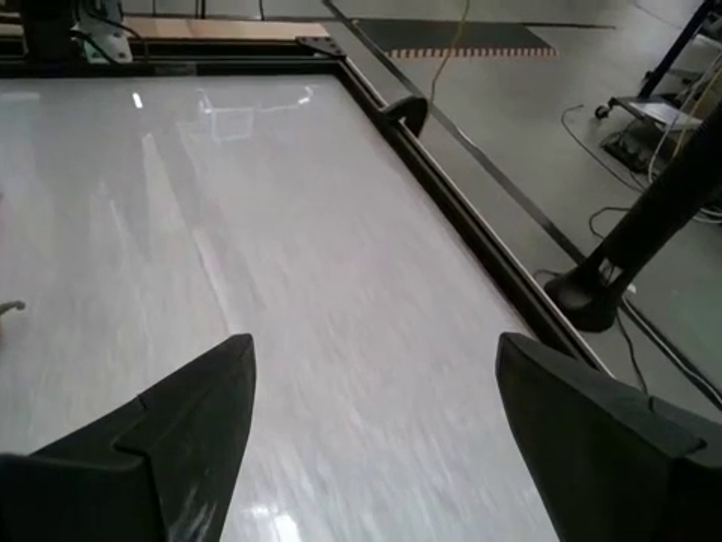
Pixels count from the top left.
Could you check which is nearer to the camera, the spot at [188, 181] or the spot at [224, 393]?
Going with the spot at [224, 393].
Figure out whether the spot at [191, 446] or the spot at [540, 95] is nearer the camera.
It looks like the spot at [191, 446] is nearer.
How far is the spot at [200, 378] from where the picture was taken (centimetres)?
Roughly 8.0 centimeters from the viewpoint.
